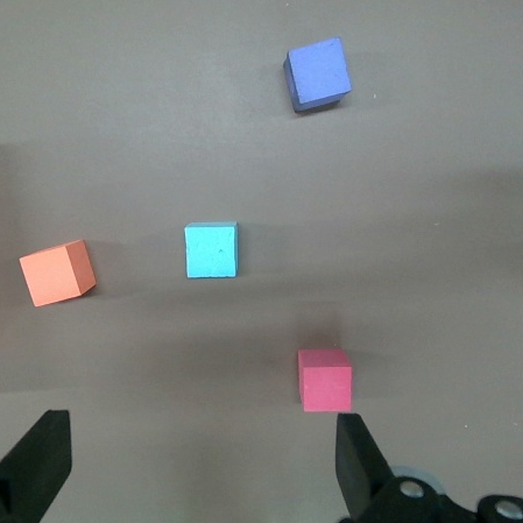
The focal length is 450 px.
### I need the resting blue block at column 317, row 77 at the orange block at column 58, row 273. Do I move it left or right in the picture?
left

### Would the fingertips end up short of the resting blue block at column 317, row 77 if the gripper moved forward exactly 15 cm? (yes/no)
yes

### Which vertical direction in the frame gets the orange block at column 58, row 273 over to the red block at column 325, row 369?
down

